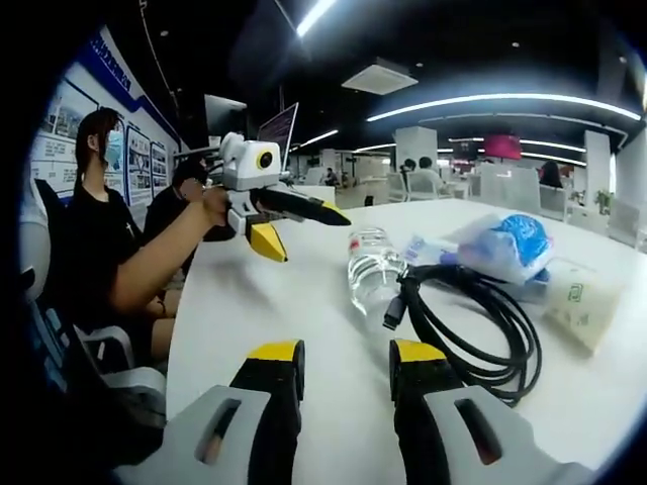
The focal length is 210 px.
Given point (308, 424) and point (434, 178), return the one farther from the camera.
point (434, 178)
How far away from the viewer does point (442, 386) sit?
6.2 cm
is the camera less than 700 cm away from point (174, 161)
yes
Depth reading at point (416, 183)?
290.8 cm
Taking 300 cm as the threshold, is point (162, 227) beyond it from the camera?
no
Based on this photo, what's the distance between point (174, 161) and point (442, 386)?
551.0 cm
Point (308, 424) is how far from point (162, 227)?
178.1 cm
distance camera point (283, 328)
18.0 cm
